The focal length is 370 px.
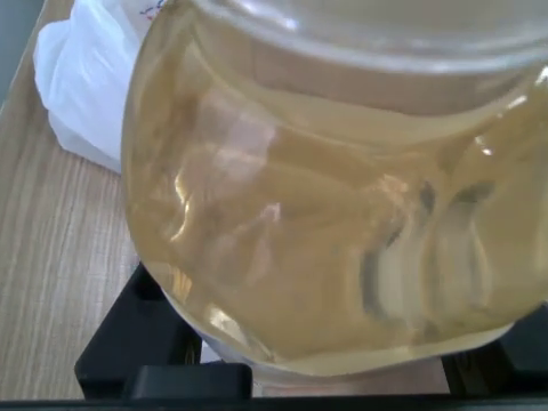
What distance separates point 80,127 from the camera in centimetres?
26.0

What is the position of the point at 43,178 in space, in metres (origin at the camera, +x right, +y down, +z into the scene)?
(-0.161, -0.019, 0.261)

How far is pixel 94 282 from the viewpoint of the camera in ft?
0.780

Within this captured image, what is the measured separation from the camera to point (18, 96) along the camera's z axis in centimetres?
28.8

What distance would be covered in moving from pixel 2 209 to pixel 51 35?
0.140m

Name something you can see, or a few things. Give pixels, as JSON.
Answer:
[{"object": "bottle", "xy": [368, 228]}]

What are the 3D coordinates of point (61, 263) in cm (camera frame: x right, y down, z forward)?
(-13.3, 3.6, 23.4)

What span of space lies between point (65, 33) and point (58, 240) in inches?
6.26

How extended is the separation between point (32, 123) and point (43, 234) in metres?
0.097

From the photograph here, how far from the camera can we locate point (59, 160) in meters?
0.275

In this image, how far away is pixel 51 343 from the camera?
0.208m

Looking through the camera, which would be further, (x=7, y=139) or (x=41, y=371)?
(x=7, y=139)

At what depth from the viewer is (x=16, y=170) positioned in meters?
0.254

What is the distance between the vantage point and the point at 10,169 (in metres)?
0.253

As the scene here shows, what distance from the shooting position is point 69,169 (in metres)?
0.274

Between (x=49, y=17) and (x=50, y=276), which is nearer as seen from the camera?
(x=50, y=276)

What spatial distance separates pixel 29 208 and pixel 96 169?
0.056 metres

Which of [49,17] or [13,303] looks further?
[49,17]
